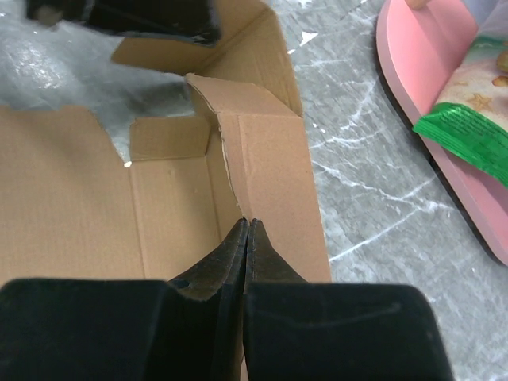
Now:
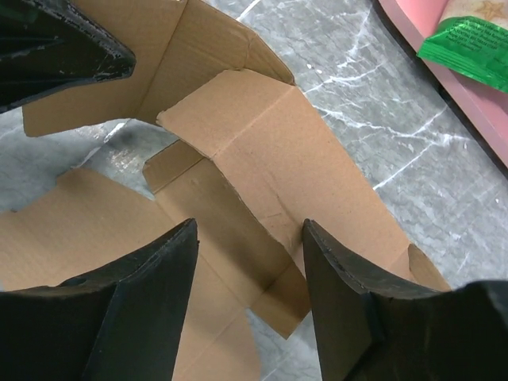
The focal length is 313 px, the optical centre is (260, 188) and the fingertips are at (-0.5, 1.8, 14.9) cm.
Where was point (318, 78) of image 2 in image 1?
[321, 136]
